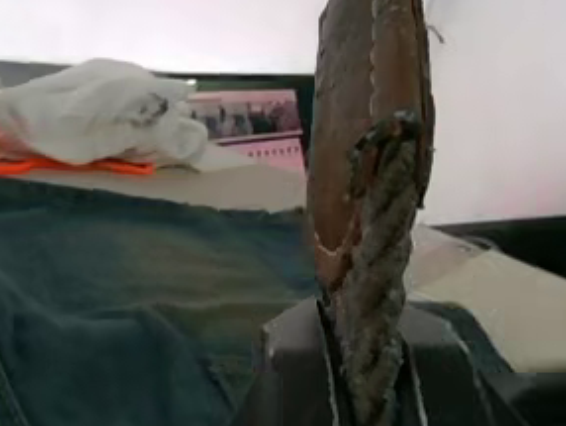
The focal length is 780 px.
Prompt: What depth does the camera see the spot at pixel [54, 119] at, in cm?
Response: 57.1

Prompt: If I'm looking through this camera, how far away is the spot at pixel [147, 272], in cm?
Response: 41.6

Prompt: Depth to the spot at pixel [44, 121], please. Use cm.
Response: 56.5

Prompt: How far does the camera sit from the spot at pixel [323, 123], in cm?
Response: 8.7

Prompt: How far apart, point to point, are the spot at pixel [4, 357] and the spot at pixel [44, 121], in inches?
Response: 12.3

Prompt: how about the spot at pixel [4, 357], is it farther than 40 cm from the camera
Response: No

